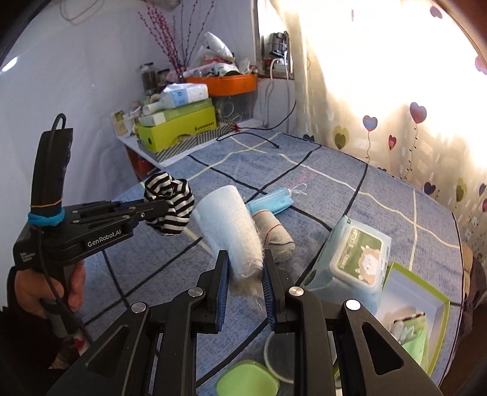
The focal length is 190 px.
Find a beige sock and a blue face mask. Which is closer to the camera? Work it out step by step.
Beige sock: at (274, 237), depth ≈ 24.4 cm
Blue face mask: at (276, 201), depth ≈ 31.6 cm
Compare the depths: 24.4 < 31.6
Closer: beige sock
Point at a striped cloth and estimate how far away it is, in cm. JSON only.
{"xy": [161, 186], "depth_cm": 21.1}
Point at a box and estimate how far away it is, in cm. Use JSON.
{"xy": [158, 138], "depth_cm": 53.4}
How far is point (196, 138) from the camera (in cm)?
57.8
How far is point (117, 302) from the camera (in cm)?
21.0
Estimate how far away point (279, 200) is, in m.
0.320
